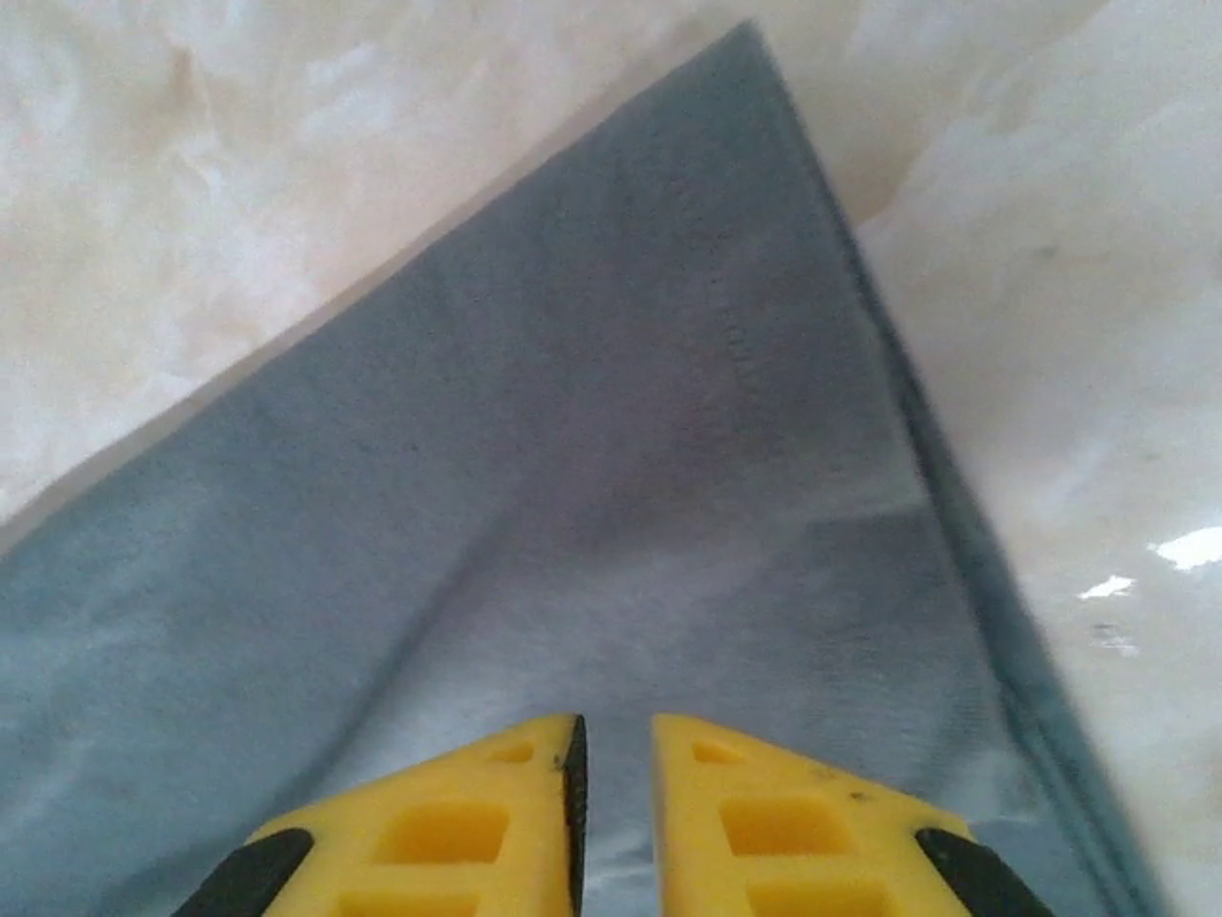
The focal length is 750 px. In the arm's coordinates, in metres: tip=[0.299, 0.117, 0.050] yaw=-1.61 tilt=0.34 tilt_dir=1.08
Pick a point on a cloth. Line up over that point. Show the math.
Cloth: pixel (592, 469)
Spot straight below the gripper: (688, 595)
Gap right in the picture ≈ -0.017 m
Gap up in the picture ≈ 0.022 m
Picture right, in the arm's axes = (cos(yaw), sin(yaw)) = (cos(-1.61), sin(-1.61)) = (-0.039, -0.999)
Picture up, in the arm's axes = (-sin(yaw), cos(yaw)) = (0.999, -0.039)
Move = gap right · picture right + gap up · picture up = -0.017 · (-0.039, -0.999) + 0.022 · (0.999, -0.039) = (0.023, 0.016) m
Target = tip + move = (0.299, 0.117) + (0.023, 0.016) = (0.322, 0.133) m
Distance to move = √(0.023² + 0.016²) = 0.028 m
Lined up already (within 0.02 m)? 0.028 ≥ 0.02, so no
